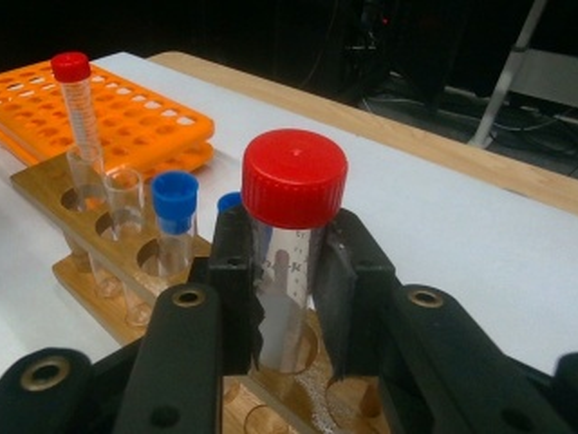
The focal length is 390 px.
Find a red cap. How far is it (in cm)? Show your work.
Pixel: (295, 161)
Edges: (294, 131), (294, 228)
Apparent span = 228 − 131 = 97 px
Actual span ≈ 1.8 cm
Distance = focal length × actual span / apparent span = 390 × 1.8 / 97 = 7.2 cm
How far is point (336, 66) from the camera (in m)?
1.513
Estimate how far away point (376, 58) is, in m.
1.830
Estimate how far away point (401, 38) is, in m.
1.847
